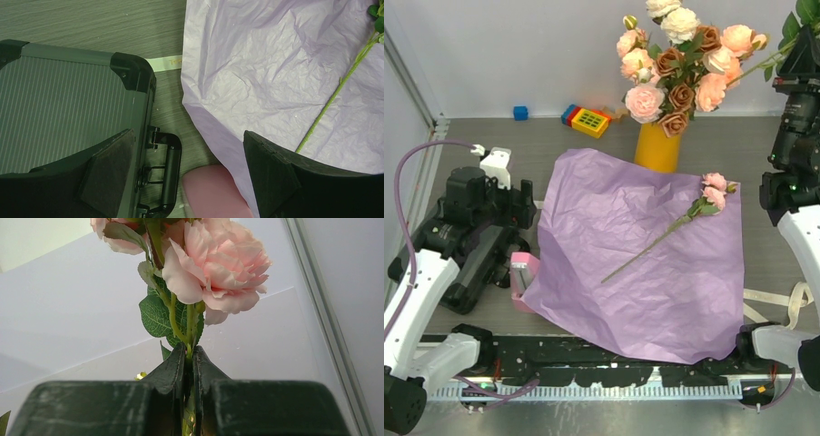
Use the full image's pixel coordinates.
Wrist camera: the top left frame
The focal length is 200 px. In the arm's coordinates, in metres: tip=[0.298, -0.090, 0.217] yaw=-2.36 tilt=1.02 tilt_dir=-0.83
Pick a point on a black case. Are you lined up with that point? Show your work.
Black case: at (67, 100)
Spot straight below the gripper: (181, 136)
Error right in the picture ~ -0.144 m
Error up in the picture ~ 0.043 m
Picture right, in the arm's axes = (cos(yaw), sin(yaw)) = (cos(-2.36), sin(-2.36)) = (-0.710, -0.704)
Picture up, in the arm's axes = (-sin(yaw), cos(yaw)) = (0.704, -0.710)
Move = error right * picture right + error up * picture up = -0.144 * (-0.710, -0.704) + 0.043 * (0.704, -0.710) = (0.133, 0.071) m
Target = tip + move = (0.298, -0.090) + (0.133, 0.071) = (0.431, -0.019) m
Length of the move = sqrt(0.133**2 + 0.071**2) = 0.151 m
Lined up (within 0.02 m)? 0.151 >= 0.02, so no
